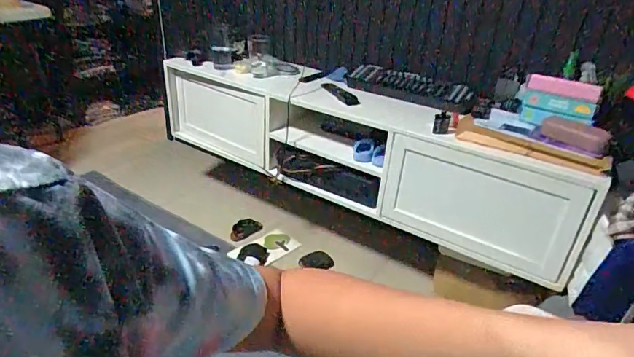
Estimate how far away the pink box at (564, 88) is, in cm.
122.2
